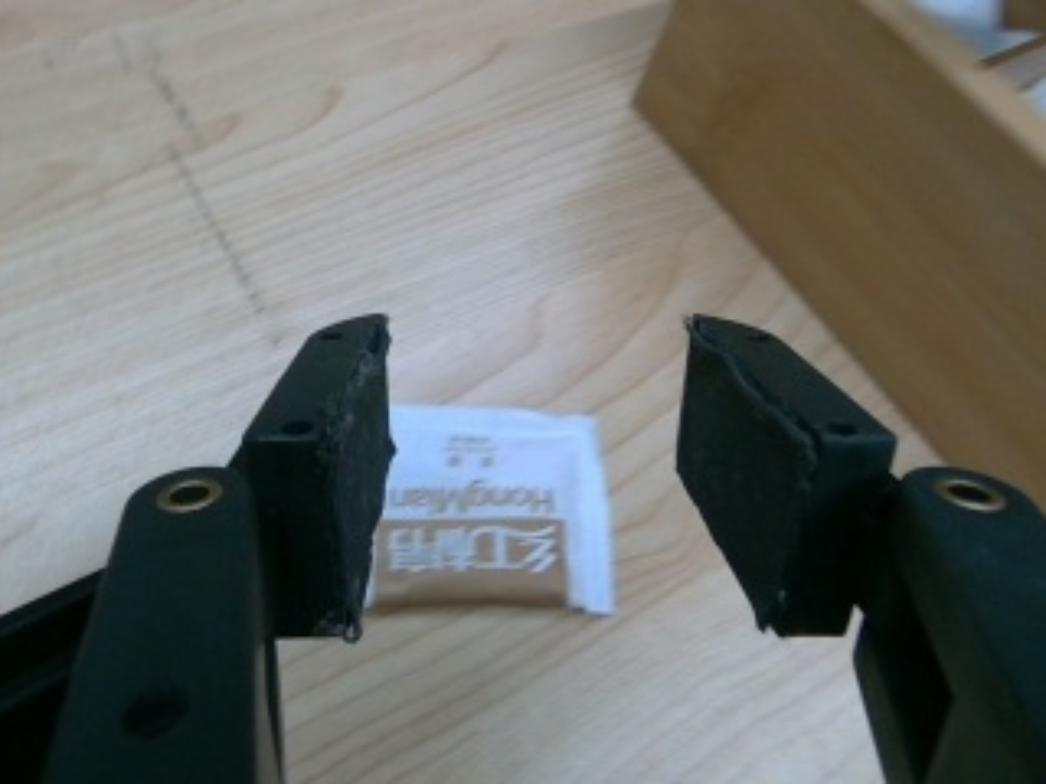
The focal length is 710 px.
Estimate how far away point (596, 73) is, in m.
0.248
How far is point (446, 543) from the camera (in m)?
0.165
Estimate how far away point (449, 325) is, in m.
0.192
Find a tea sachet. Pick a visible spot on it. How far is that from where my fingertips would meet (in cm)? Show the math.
Where the fingertips would meet: at (522, 361), depth: about 10.8 cm
Tea sachet: at (485, 517), depth: about 17.0 cm
Ahead = object depth - fingertip depth = 17.0 - 10.8 = 6.2 cm
Right of the fingertips: about -0.6 cm
Down from the fingertips: about 3.5 cm
Distance = sqrt(ahead^2 + right^2 + down^2) = sqrt(6.2^2 + (-0.6)^2 + 3.5^2) = 7.1 cm
